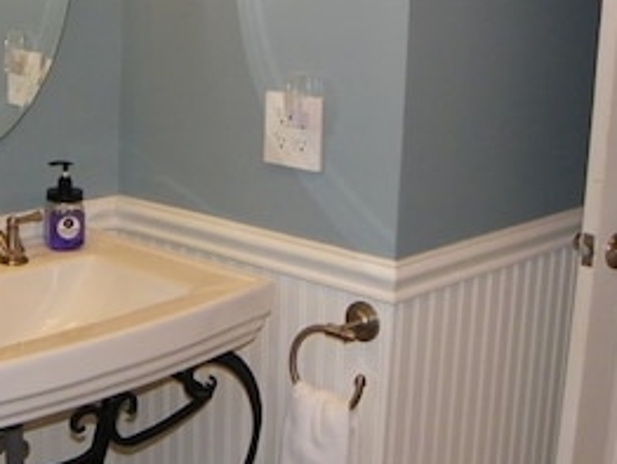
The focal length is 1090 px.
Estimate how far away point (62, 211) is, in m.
2.014
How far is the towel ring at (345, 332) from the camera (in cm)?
182.3
